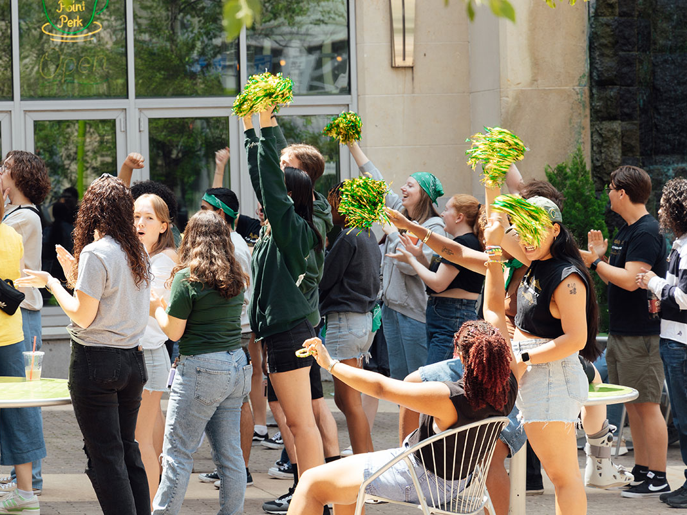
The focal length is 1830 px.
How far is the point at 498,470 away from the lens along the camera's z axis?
929 centimetres

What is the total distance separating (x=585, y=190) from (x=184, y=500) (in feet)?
23.9

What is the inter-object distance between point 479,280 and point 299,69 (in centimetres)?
876

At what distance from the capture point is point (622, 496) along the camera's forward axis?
11852 mm

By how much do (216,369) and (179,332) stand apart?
258 mm

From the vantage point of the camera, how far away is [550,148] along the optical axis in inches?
728

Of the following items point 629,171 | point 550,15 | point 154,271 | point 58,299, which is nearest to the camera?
point 58,299

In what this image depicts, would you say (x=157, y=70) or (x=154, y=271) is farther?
(x=157, y=70)

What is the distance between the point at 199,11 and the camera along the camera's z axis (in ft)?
63.8

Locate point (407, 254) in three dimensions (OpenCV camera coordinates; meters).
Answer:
(0.42, -0.02, 11.95)

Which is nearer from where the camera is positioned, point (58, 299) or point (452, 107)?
point (58, 299)

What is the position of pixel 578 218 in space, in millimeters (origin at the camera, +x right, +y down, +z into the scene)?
(2208, -366, 17216)

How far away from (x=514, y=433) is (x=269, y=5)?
1131cm

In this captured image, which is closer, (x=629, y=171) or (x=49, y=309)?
(x=629, y=171)

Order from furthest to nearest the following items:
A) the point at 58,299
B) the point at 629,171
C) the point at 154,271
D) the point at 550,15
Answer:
the point at 550,15 → the point at 629,171 → the point at 154,271 → the point at 58,299

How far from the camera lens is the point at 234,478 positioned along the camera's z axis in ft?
30.6

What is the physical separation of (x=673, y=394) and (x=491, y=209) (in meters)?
4.05

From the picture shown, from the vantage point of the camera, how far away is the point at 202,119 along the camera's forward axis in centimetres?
1954

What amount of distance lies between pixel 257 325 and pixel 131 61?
32.3ft

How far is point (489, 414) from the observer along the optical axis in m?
7.42

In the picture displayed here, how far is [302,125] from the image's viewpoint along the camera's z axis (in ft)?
64.7

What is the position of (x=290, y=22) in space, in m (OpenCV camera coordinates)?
(-0.57, -2.52, 19.69)

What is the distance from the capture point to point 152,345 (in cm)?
990
